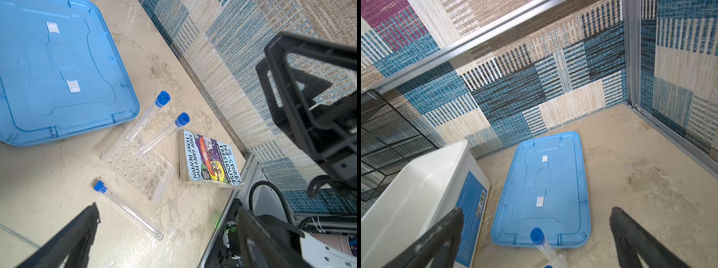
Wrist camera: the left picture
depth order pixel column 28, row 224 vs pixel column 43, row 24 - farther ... pixel column 43, row 24
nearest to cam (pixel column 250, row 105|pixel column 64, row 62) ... pixel column 64, row 62
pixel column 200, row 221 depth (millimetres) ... 366
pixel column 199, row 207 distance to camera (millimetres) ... 378
